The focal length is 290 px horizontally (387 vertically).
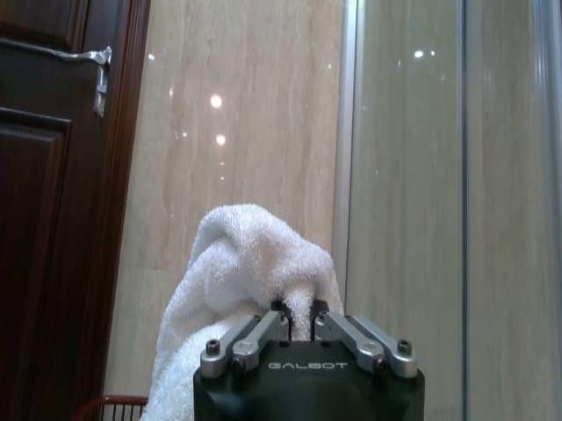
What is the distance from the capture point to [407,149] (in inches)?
19.04

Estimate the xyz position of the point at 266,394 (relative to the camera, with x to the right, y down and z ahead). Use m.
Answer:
(-0.007, 0.052, 0.109)

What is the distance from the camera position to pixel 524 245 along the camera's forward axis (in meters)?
0.296

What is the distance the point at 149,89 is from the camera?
0.659 metres

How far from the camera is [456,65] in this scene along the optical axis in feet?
1.269

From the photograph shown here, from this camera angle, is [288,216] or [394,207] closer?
[394,207]

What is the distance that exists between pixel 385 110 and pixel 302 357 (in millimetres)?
528

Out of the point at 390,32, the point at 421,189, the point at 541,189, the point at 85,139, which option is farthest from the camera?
the point at 85,139

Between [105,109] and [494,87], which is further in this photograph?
[105,109]

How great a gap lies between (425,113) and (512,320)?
252 millimetres

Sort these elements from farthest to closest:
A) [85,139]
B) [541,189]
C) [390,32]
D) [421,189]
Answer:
[85,139], [390,32], [421,189], [541,189]

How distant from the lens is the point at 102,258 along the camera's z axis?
592mm

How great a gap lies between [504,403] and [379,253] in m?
0.271

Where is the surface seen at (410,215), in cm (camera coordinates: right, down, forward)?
(20.4, 0.2, 45.9)

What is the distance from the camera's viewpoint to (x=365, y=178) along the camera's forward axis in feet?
2.063

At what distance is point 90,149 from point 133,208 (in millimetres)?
204

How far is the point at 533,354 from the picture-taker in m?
0.279

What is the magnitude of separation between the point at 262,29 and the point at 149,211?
1.423 ft

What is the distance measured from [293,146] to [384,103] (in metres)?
0.225

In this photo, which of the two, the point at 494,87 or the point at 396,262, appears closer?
the point at 494,87

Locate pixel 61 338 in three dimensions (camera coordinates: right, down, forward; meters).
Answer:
(-0.518, 0.219, 0.662)

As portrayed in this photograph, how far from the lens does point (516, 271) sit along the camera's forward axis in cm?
29.8

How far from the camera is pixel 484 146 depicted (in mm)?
340
